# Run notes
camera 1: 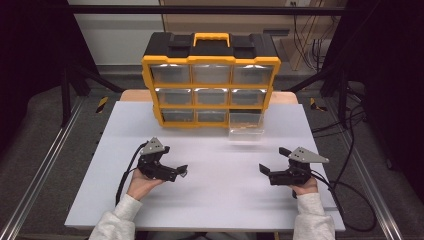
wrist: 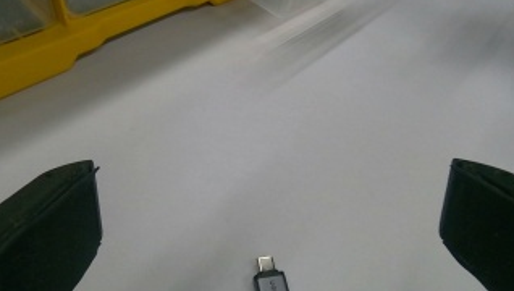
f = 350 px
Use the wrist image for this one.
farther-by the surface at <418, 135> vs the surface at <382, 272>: 70 mm
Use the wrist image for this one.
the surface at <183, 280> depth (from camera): 157 mm
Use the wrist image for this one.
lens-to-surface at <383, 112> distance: 258 mm
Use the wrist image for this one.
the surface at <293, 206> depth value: 193 mm
